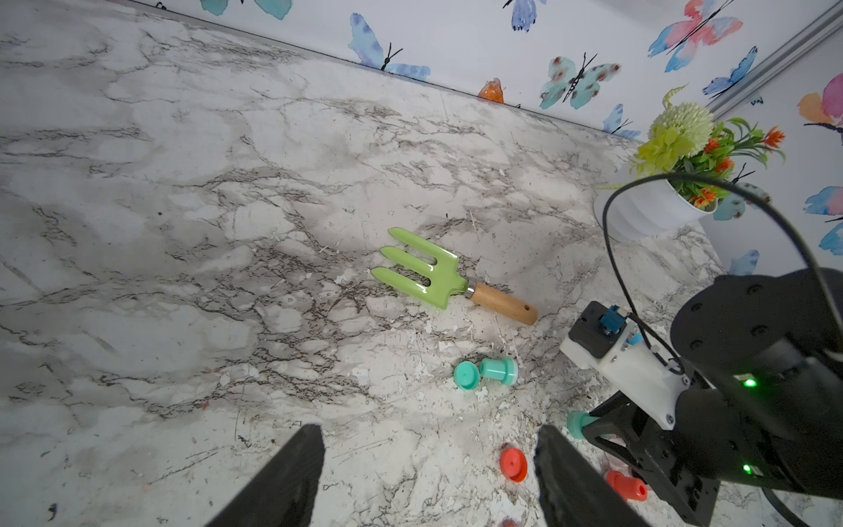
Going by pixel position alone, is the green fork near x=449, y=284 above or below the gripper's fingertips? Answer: The green fork near x=449, y=284 appears above the gripper's fingertips in the picture.
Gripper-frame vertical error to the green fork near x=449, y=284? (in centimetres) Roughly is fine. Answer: Go 8 centimetres down.
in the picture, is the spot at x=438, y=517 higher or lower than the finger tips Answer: The spot at x=438, y=517 is lower in the picture.
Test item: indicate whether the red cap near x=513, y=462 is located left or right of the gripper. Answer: The answer is right.
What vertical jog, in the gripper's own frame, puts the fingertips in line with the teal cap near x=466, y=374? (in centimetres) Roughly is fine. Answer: You'd move 14 centimetres down.
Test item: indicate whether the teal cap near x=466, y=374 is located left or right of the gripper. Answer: The answer is right.
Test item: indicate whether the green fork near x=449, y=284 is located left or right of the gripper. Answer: The answer is right.
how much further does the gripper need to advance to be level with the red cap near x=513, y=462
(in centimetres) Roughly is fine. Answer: 12 centimetres along the approach axis.
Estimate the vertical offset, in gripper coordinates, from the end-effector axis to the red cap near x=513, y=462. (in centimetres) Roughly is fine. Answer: It's 20 centimetres down.
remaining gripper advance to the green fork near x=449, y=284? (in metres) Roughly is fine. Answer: It's 0.23 metres.
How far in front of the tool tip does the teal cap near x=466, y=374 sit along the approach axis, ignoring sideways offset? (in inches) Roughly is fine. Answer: The teal cap near x=466, y=374: 6 inches.
